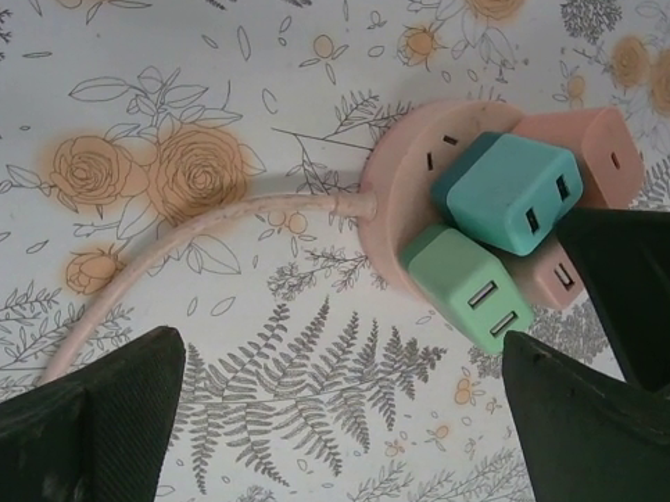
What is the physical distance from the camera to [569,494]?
0.332ft

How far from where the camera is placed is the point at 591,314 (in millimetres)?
349

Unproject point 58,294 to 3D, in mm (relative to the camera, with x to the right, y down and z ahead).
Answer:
(-109, 17, 213)

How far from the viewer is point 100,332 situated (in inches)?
8.77

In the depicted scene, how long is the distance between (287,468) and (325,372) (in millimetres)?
54

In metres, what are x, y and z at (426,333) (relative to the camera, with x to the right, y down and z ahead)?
(0.050, 0.045, 0.294)

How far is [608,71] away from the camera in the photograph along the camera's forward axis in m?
0.31

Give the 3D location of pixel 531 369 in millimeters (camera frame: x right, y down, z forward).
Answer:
(45, 27, 122)

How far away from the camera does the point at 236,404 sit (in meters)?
0.26

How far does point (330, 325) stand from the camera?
0.27 metres

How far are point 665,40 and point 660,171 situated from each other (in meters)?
0.08

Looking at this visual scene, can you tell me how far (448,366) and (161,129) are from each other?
19.7cm

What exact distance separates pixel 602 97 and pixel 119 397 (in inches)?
12.07

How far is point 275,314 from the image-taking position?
0.25 m

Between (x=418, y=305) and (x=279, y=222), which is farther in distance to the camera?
(x=418, y=305)

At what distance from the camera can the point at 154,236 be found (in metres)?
0.22

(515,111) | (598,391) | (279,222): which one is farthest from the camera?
(515,111)

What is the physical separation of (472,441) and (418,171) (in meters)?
0.18

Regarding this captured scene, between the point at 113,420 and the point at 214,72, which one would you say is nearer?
the point at 113,420

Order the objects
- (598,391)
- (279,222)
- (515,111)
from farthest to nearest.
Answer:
(515,111), (279,222), (598,391)

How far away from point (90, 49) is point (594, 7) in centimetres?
25.4

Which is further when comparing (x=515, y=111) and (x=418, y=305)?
(x=418, y=305)

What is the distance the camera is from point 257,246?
0.24 m
